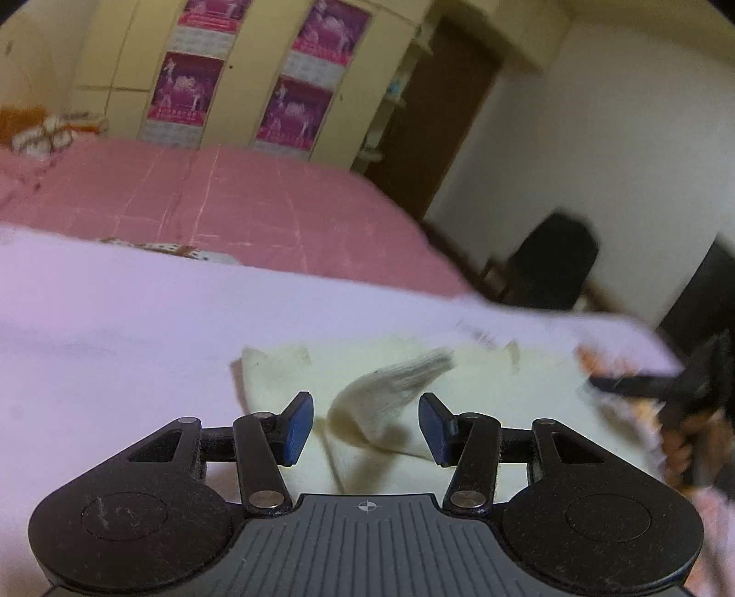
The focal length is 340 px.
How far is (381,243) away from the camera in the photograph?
1.186m

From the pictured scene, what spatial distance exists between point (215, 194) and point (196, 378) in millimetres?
992

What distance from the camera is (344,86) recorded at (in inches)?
74.77

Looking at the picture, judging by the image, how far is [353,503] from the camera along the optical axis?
0.202ft

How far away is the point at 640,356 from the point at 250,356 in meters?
0.870

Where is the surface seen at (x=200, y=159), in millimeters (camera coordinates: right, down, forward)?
(-715, -698, 1241)

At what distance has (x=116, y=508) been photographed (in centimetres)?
4.9

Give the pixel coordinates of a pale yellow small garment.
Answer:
(486, 385)

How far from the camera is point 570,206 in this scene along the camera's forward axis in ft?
7.329

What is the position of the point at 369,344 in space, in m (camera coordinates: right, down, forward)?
(0.002, 0.018, 0.267)

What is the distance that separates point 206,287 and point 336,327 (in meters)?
0.110

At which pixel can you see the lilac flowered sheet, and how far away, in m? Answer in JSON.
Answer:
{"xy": [115, 331], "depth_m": 0.171}

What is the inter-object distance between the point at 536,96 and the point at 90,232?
10.941 ft

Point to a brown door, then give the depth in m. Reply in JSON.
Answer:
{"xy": [437, 114], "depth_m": 2.682}

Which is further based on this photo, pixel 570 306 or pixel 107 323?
pixel 570 306

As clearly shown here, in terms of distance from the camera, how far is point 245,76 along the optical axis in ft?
5.314

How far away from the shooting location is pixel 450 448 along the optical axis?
102mm

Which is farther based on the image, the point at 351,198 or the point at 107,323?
the point at 351,198

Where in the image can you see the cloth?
(395, 390)

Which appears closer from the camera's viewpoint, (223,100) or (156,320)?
(156,320)

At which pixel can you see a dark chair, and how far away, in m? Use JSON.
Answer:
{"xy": [556, 261], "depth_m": 2.140}

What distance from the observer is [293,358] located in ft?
0.738
